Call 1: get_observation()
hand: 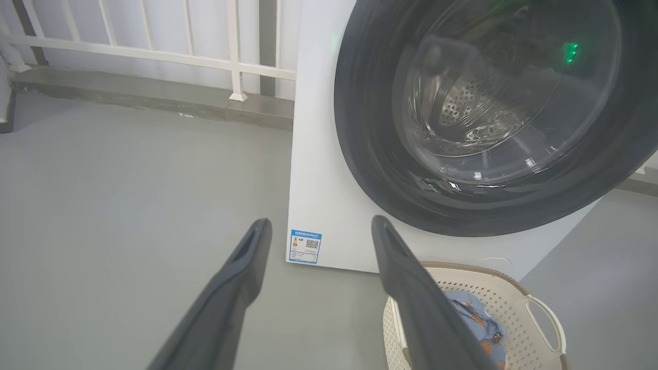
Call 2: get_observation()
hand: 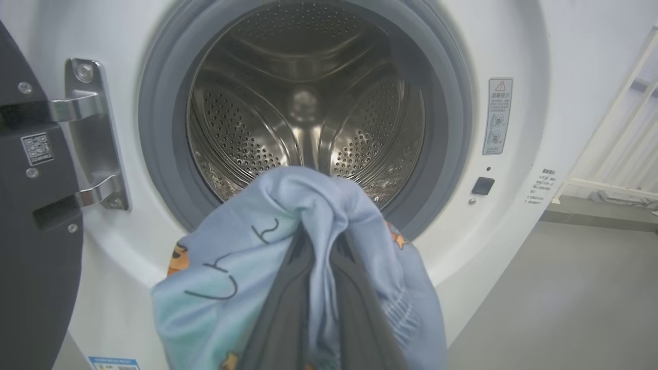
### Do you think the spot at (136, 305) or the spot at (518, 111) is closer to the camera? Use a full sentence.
From the camera's viewpoint, the closer of the spot at (136, 305) and the spot at (518, 111) is the spot at (518, 111).

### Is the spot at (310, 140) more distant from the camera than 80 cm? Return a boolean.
false

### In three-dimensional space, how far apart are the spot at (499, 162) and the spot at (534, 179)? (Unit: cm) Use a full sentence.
distance from the spot at (499, 162) to the spot at (534, 179) is roughly 4.5 cm

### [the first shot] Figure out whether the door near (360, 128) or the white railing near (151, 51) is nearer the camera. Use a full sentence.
Measured from the camera, the closer of the white railing near (151, 51) and the door near (360, 128) is the door.

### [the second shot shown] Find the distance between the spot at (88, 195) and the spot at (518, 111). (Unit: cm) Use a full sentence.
Taking depth into account, the spot at (88, 195) and the spot at (518, 111) are 38.7 cm apart.

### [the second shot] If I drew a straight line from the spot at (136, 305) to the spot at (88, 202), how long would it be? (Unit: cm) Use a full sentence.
The estimated distance from the spot at (88, 202) to the spot at (136, 305) is 16.0 cm.

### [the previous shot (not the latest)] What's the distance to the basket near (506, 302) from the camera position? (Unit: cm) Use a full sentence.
The camera's distance to the basket near (506, 302) comes out to 49.2 cm.

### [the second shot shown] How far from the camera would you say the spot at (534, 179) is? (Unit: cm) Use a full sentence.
The spot at (534, 179) appears at a camera distance of 27.0 cm.

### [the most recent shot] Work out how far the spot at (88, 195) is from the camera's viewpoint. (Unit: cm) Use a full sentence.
The estimated depth of the spot at (88, 195) from the camera is 19.7 cm.

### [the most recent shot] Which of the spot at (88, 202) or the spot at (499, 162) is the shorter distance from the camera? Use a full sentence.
Looking at the spot at (88, 202) and the spot at (499, 162), the camera sits closer to the spot at (88, 202).

